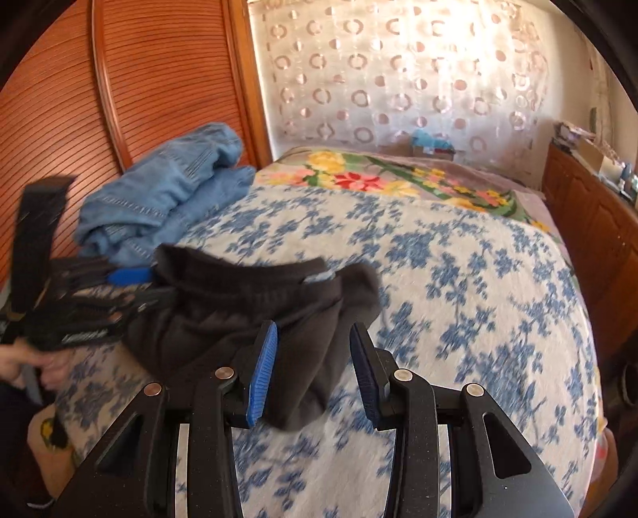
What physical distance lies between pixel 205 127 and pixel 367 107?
171.8 cm

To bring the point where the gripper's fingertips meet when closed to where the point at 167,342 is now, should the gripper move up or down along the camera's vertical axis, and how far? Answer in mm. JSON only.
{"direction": "down", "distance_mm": 23}

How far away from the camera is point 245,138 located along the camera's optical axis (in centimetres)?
115.6

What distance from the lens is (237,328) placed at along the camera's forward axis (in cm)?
14.9

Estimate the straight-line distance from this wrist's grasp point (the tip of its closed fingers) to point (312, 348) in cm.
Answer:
1.2

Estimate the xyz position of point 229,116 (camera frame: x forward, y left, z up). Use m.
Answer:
(1.008, 0.403, 0.728)

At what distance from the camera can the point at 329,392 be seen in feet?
0.465

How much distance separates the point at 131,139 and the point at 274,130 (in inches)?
66.22

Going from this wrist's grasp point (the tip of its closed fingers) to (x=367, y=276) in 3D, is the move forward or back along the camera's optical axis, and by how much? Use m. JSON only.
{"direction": "forward", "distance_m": 0.057}

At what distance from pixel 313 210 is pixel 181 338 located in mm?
235

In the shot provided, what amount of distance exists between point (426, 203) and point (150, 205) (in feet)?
1.191

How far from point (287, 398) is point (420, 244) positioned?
0.211 metres

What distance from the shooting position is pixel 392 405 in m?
0.064

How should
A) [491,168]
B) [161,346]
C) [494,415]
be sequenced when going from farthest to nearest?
[491,168]
[161,346]
[494,415]

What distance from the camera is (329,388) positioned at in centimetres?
14.2

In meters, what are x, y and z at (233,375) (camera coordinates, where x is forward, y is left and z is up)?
(0.074, 0.026, -0.038)

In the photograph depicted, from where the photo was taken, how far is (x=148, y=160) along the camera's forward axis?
271 millimetres

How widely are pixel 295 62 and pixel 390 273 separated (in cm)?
212.0

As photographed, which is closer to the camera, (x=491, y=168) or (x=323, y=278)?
(x=323, y=278)

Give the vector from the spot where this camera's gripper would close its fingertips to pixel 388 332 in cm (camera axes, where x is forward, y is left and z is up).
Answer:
(5.3, -5.9, -1.7)

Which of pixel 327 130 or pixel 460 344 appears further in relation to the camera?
pixel 327 130

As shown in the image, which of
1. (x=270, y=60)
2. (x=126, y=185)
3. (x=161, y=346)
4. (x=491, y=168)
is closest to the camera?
(x=161, y=346)

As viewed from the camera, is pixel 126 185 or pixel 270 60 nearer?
pixel 126 185

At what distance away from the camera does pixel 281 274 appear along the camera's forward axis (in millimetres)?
159

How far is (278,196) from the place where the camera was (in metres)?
0.375

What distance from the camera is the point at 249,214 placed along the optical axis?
1.134ft

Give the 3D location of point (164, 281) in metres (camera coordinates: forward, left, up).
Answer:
(0.192, 0.131, -0.016)
